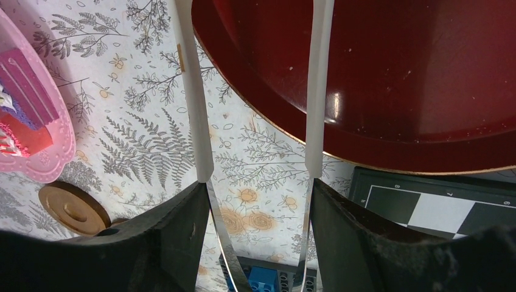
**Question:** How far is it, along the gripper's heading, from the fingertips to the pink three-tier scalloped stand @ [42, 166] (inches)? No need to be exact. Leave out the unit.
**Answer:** 4

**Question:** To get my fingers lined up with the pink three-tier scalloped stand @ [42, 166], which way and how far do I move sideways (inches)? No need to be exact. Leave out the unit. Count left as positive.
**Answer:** +11

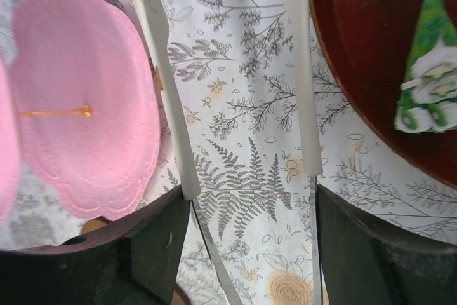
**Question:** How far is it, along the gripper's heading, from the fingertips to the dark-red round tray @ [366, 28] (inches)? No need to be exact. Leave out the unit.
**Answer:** 4

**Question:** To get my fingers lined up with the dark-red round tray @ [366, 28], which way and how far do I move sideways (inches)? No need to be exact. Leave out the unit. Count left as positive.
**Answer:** -3

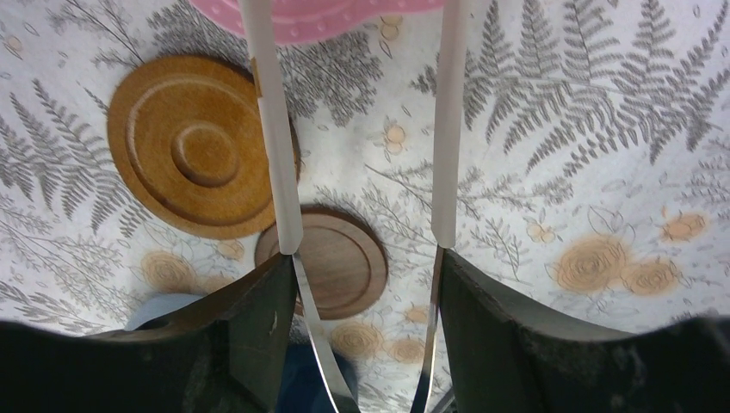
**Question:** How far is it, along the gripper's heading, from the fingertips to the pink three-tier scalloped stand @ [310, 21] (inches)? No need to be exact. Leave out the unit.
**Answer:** 4

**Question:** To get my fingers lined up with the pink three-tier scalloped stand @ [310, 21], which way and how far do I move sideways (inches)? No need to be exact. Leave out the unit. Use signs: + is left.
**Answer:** +1

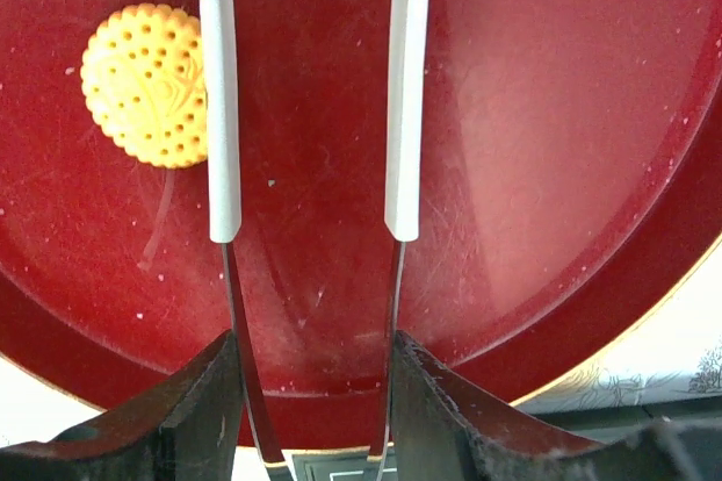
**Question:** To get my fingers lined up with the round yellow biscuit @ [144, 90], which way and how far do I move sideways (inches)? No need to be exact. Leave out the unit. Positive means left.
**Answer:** +2

